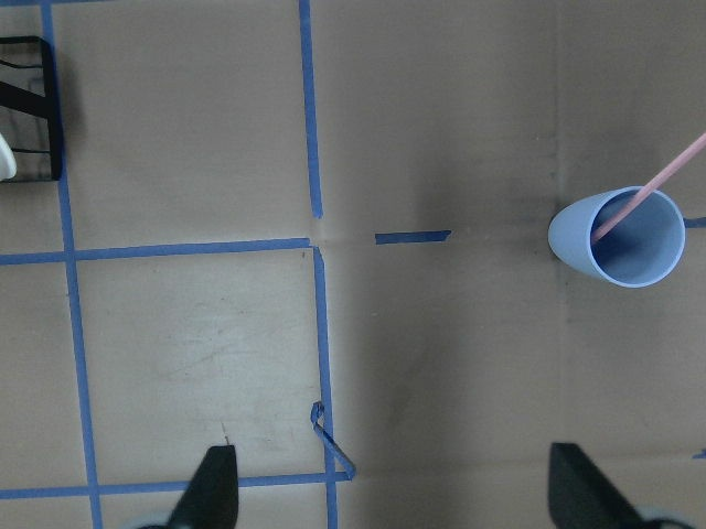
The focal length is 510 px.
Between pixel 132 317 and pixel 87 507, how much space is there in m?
0.203

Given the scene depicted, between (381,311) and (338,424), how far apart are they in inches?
4.85

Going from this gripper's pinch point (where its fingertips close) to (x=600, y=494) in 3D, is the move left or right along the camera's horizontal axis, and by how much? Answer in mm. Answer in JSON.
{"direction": "right", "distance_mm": 44}

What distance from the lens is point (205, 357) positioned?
503mm

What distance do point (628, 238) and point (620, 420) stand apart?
19.3 centimetres

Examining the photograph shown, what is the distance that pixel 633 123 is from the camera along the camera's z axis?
488mm

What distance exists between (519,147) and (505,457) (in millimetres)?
311

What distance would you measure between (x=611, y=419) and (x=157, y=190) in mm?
504

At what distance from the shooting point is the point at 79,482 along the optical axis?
513 mm

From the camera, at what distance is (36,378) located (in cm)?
50.1

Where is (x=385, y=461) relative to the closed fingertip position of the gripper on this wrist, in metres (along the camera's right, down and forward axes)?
(0.016, 0.142, 0.356)

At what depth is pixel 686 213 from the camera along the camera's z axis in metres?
0.498

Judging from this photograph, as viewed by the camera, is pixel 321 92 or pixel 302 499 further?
pixel 302 499

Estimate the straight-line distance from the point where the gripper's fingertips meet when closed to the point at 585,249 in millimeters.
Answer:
294

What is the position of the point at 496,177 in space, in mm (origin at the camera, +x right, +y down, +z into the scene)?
(134, -83, 491)

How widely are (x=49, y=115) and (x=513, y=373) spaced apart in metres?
0.507

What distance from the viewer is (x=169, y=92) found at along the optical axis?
47.7 centimetres

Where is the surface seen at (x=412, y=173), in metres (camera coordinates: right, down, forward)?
(0.052, -0.087, 0.489)

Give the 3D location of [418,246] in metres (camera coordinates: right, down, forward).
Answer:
(0.059, -0.017, 0.496)

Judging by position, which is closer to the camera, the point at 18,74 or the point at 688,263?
the point at 18,74

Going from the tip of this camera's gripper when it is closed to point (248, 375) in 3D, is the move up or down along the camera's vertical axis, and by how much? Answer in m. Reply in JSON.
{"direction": "down", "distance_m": 0.052}

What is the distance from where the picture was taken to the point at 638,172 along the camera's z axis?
493mm

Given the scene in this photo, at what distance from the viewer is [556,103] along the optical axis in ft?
1.590

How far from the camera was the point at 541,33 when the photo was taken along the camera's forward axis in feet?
1.568
